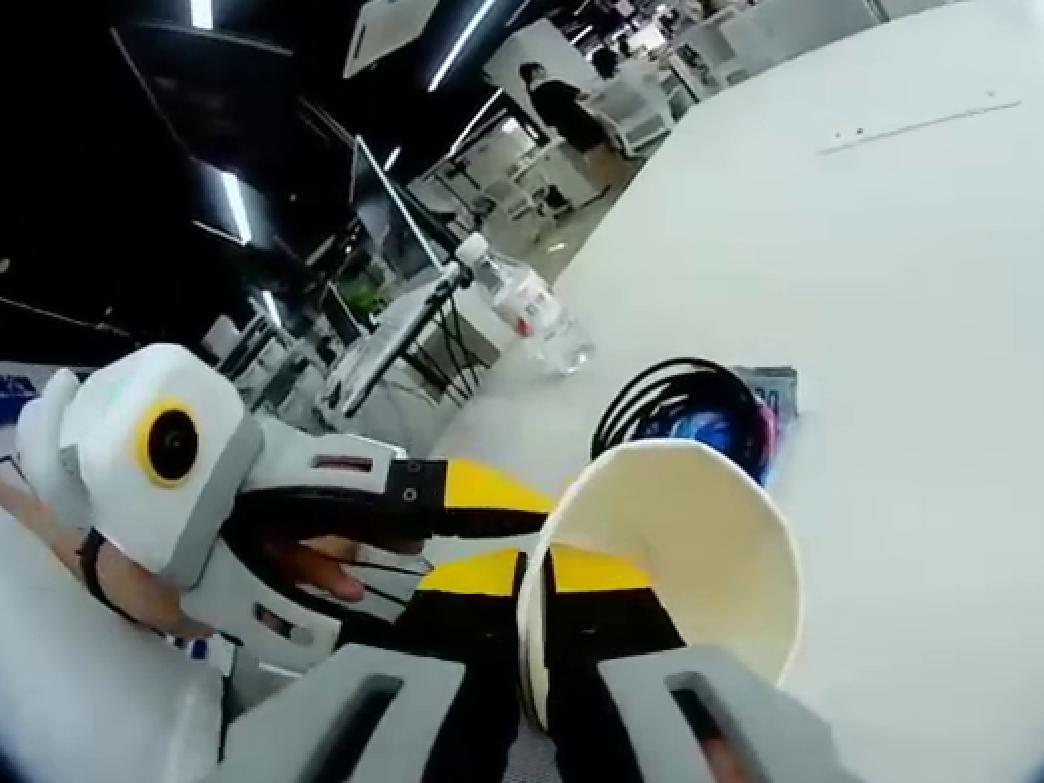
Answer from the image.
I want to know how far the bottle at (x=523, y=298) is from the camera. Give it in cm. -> 40.5 cm
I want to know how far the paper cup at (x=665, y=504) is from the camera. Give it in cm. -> 11.7 cm
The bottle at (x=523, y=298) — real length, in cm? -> 17.4 cm
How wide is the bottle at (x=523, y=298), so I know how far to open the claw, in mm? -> 53 mm
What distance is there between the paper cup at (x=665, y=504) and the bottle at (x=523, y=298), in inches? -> 12.1 in
